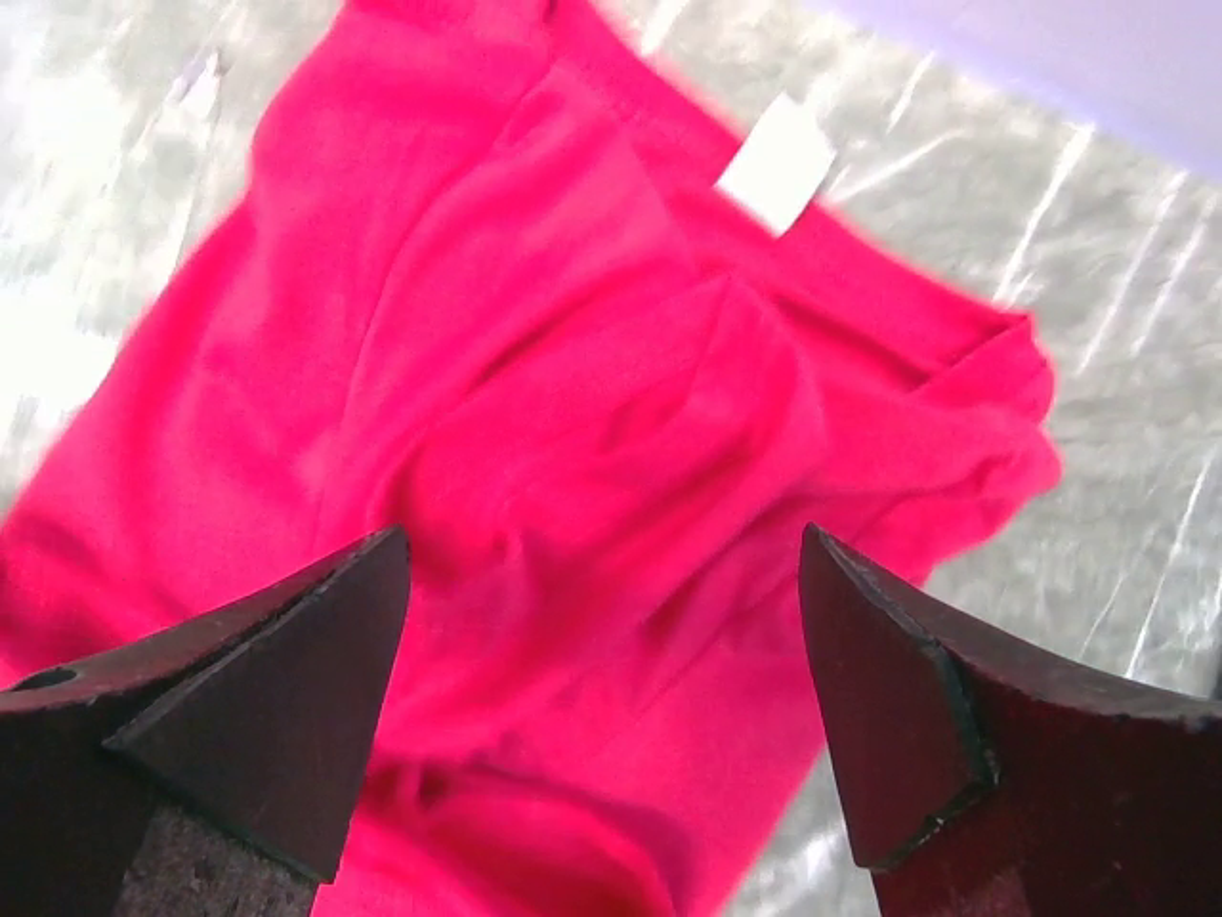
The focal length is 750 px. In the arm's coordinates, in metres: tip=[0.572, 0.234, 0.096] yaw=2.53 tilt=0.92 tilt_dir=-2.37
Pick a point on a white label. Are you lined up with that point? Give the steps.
White label: at (774, 165)
Going straight down, the gripper lands at: (560, 528)
Gap right in the image ≈ 0.070 m
Gap up in the image ≈ 0.113 m
Image right, in the arm's axes = (cos(yaw), sin(yaw)) = (cos(2.53), sin(2.53)) = (-0.819, 0.574)
Image up, in the arm's axes = (-sin(yaw), cos(yaw)) = (-0.574, -0.819)
Move = gap right × image right + gap up × image up = 0.070 × (-0.819, 0.574) + 0.113 × (-0.574, -0.819) = (-0.122, -0.052) m
Target = tip + move = (0.572, 0.234) + (-0.122, -0.052) = (0.450, 0.182) m
Length of the move = √((-0.122)² + (-0.052)²) = 0.133 m
Lined up (within 0.02 m)? 0.133 ≥ 0.02, so no
